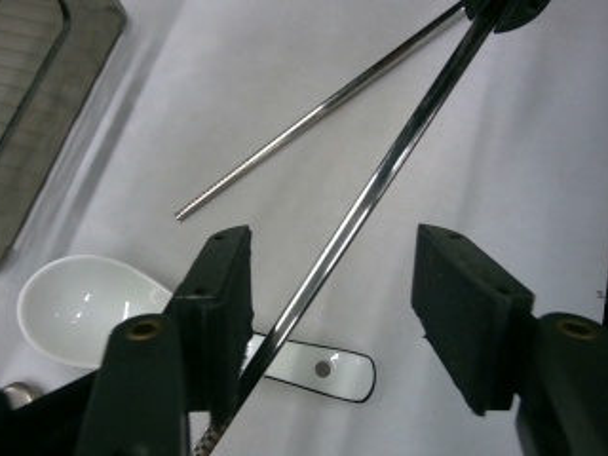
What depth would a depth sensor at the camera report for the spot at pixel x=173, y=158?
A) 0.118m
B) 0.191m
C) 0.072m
B
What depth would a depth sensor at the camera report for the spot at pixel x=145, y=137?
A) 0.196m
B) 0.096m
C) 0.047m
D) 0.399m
A
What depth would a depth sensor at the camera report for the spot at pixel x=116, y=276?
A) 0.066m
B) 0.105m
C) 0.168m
C
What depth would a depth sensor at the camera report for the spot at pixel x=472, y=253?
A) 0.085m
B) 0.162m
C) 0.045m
A
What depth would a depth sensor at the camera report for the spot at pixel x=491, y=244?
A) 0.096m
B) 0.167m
B
